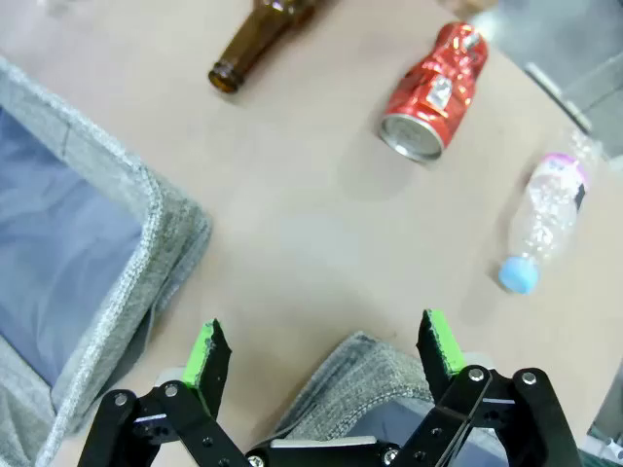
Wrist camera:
At which pixel can you see a blue cap, and how far away, in millimeters? Answer in JSON. -> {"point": [519, 275], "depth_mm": 237}
